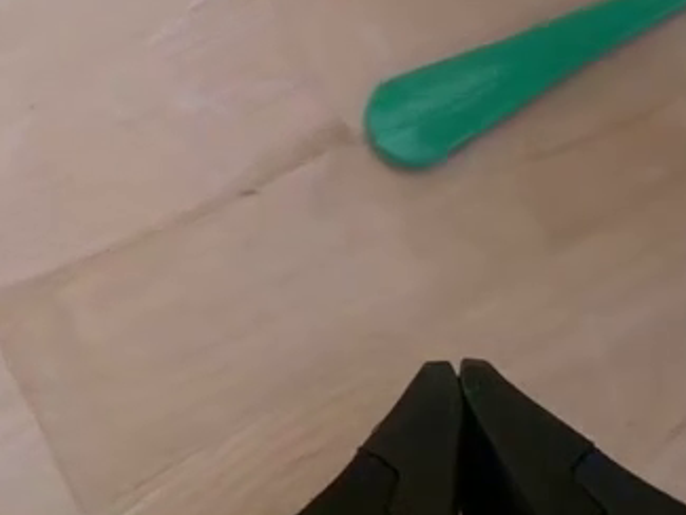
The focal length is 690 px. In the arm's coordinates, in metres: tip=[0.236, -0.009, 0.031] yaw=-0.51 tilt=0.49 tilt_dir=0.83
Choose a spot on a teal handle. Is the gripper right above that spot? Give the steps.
Teal handle: at (452, 100)
Where the gripper would land: (411, 391)
Offset right in the picture ~ 0.010 m
Offset up in the picture ~ 0.065 m
Picture right, in the arm's axes = (cos(yaw), sin(yaw)) = (cos(-0.51), sin(-0.51)) = (0.873, -0.488)
Picture up, in the arm's axes = (-sin(yaw), cos(yaw)) = (0.488, 0.873)
Move = offset right * picture right + offset up * picture up = 0.010 * (0.873, -0.488) + 0.065 * (0.488, 0.873) = (0.040, 0.052) m
Goal = tip + move = (0.236, -0.009) + (0.040, 0.052) = (0.276, 0.043) m
Length of the move = sqrt(0.040**2 + 0.052**2) = 0.066 m
Lined up (within 0.02 m)? 0.066 >= 0.02, so no
